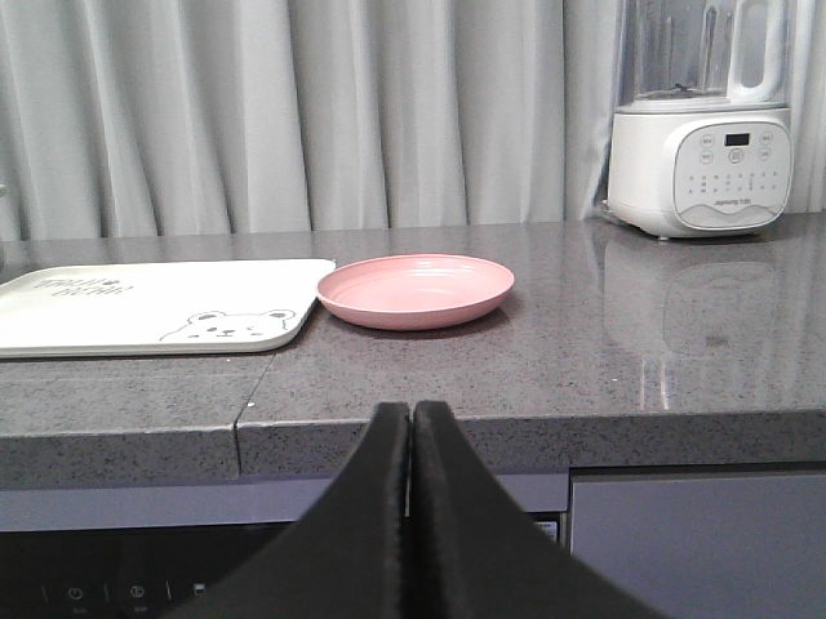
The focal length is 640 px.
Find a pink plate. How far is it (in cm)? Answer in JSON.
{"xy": [420, 290], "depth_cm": 67.8}
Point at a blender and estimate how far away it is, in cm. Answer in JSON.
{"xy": [701, 141], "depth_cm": 78.9}
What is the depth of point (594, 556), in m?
0.47
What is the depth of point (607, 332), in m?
0.56
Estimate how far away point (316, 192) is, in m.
1.05
